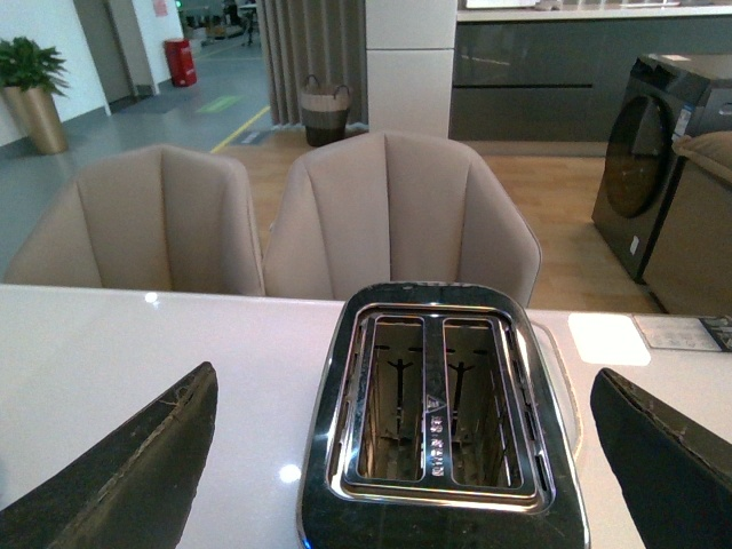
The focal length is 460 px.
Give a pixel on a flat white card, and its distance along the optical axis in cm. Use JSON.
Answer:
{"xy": [605, 336], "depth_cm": 63.5}

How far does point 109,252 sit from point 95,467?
0.930 m

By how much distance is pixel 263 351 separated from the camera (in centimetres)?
63.0

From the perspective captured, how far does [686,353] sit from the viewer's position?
1.974 ft

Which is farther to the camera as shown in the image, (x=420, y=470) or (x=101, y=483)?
(x=420, y=470)

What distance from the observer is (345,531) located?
0.220m

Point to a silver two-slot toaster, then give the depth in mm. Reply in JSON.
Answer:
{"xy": [440, 418], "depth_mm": 276}

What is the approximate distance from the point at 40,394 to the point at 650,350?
0.798 meters

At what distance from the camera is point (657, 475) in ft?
0.263

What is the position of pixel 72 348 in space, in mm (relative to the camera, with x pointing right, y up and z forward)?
(-419, -98, 645)

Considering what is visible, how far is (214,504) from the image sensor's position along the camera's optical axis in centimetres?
43.9

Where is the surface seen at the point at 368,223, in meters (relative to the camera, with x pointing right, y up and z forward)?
(0.006, 0.105, 0.860)

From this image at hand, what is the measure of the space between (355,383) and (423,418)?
0.055 meters

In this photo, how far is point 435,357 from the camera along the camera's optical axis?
12.65 inches

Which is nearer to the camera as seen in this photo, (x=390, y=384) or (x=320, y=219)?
(x=390, y=384)

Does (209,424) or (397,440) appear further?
(397,440)

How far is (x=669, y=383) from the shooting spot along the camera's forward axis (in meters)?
0.561

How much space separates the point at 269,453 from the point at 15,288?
1.989ft

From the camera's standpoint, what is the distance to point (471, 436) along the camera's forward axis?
425 mm
